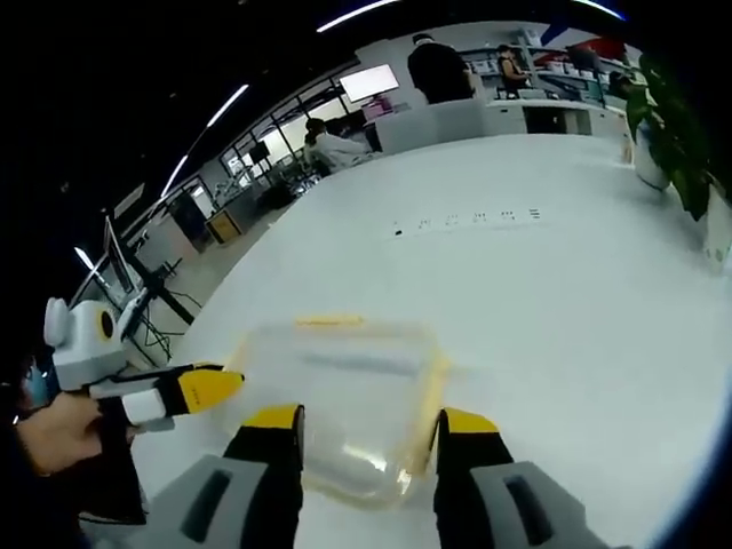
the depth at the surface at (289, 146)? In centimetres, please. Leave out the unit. 467.8
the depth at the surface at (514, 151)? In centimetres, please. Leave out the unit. 45.9
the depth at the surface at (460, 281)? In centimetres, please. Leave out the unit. 23.8
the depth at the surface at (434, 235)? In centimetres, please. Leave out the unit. 31.7
